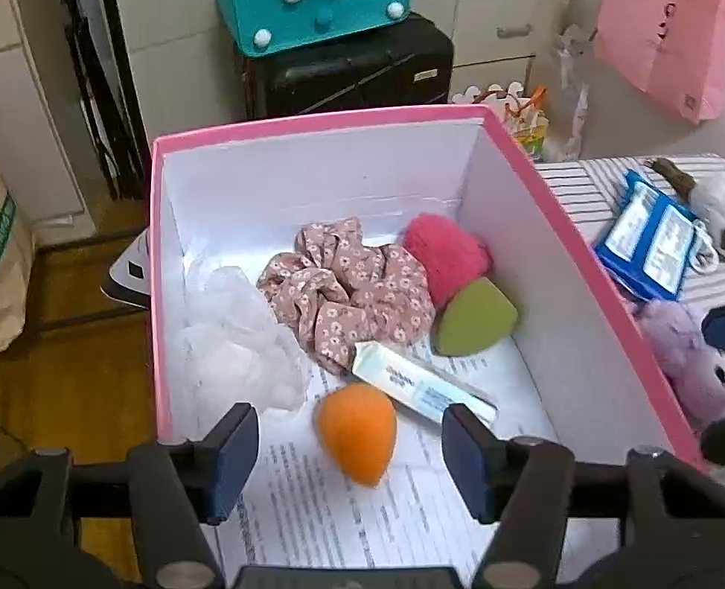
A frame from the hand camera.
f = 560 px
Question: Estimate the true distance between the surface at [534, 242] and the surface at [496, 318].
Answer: Roughly 5.2 centimetres

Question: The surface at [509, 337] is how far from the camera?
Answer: Roughly 33.9 centimetres

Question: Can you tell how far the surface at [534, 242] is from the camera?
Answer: Roughly 29.5 centimetres

